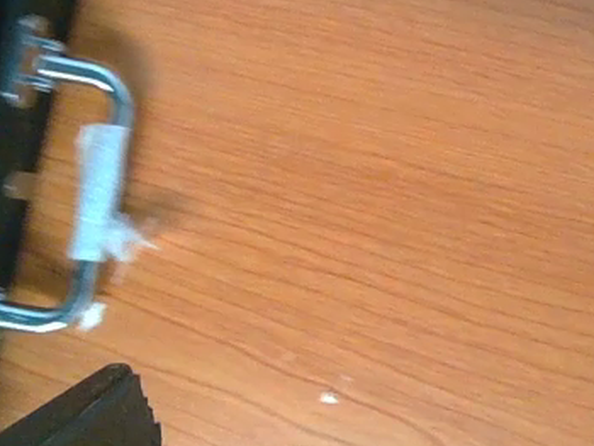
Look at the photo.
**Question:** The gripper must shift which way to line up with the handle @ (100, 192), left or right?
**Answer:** left

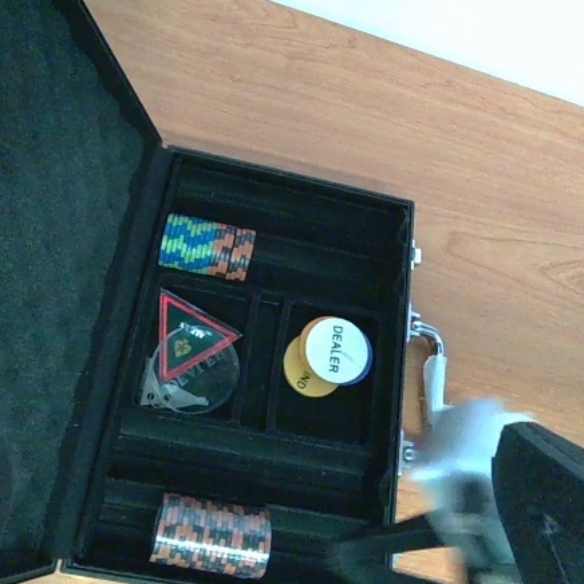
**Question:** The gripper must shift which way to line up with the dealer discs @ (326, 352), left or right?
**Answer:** right

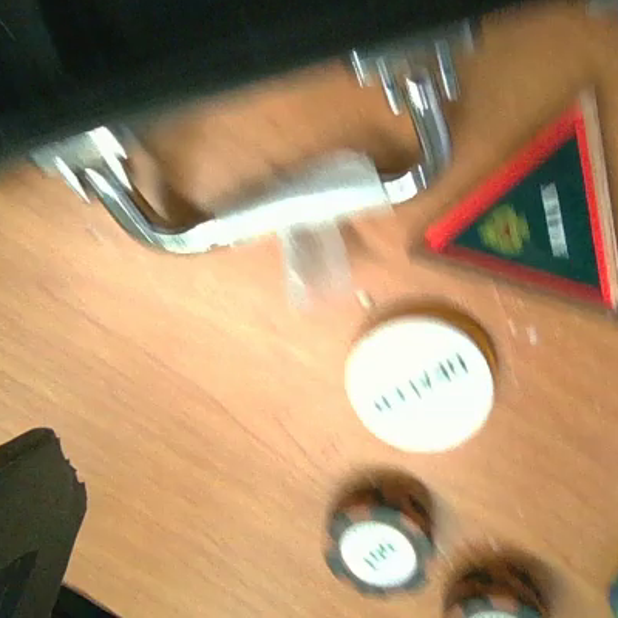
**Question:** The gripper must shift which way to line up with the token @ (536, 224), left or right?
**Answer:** right

